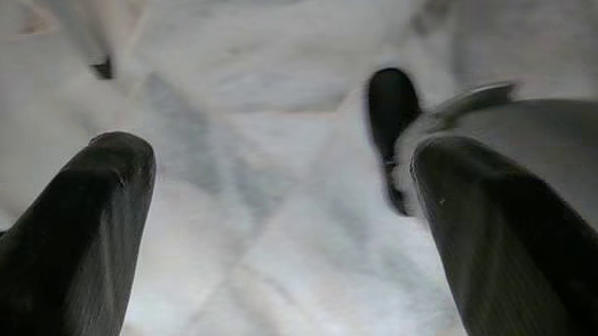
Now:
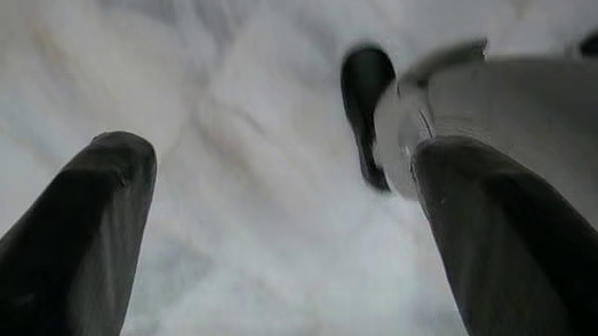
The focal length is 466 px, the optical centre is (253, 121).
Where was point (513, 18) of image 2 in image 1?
hidden
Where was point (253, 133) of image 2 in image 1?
[282, 301]
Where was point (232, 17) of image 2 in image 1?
[270, 197]
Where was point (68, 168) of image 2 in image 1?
on the gripper
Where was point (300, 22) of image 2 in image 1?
[333, 208]
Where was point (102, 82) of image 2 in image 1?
[148, 239]
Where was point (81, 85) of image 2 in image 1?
hidden
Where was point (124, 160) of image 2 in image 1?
on the gripper
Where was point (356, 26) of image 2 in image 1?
[387, 219]
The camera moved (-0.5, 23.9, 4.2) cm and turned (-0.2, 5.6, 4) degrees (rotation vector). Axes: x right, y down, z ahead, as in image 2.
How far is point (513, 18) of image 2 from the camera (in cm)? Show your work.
Same point in image 1: hidden, so can't triangulate
Depth by eye ≈ 57.6 cm
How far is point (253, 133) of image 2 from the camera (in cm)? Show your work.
Same point in image 1: (282, 301)
Lens distortion: small
Without the rotation = (282, 301) rotated by (0.2, -5.6, -4) degrees = (249, 298)
Shift in y = 298 - 133 = 165 px
Pixels from centre = 298 - 121 = 177 px
Depth = (focal length * move down - pixels from centre * move ahead) / shift = (466 * 23.9 - 177 * 4.2) / 165 = (11137.4 - 743.4) / 165 = 10394 / 165 = 63.0 cm
